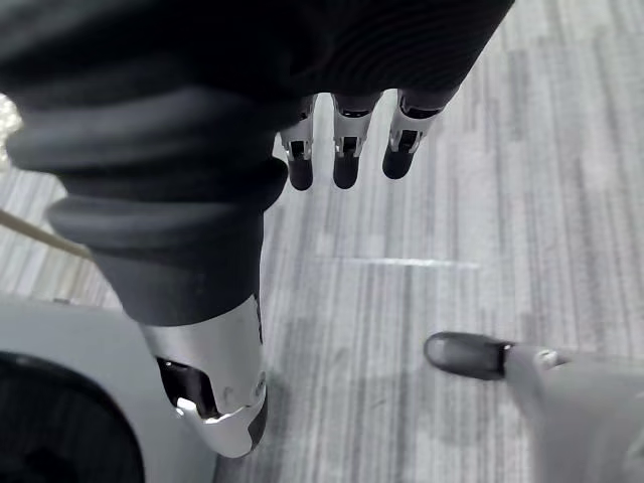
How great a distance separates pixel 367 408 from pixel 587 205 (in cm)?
53.3

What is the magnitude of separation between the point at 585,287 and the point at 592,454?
0.399 metres

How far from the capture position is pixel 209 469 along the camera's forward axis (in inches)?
21.93

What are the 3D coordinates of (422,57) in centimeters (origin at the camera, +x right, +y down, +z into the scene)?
(2.5, -4.4, 6.9)

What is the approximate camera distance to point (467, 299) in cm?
55.0

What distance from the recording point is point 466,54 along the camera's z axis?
0.242ft

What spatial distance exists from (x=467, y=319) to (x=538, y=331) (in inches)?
4.26

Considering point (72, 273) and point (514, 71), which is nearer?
point (514, 71)

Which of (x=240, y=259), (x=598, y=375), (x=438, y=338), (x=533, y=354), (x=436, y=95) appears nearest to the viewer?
(x=240, y=259)

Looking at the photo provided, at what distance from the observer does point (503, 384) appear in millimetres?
493

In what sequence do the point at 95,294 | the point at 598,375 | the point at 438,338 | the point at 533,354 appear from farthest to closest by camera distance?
the point at 95,294 > the point at 438,338 > the point at 533,354 > the point at 598,375

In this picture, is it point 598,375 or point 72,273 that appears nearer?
point 598,375

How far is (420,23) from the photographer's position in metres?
0.060

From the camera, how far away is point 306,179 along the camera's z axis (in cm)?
17.7

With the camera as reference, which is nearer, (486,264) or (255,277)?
(255,277)

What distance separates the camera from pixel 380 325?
57.4 cm

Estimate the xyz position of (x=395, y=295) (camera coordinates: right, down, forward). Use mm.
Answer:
(158, 82, 583)

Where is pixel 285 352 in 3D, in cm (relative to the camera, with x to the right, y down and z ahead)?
(-5.7, 20.0, 60.9)

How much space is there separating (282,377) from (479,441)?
1.139 feet

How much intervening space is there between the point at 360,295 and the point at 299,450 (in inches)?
11.78

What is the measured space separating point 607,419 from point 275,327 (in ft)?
1.685

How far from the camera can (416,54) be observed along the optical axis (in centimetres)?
6.7

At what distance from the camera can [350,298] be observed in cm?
60.7
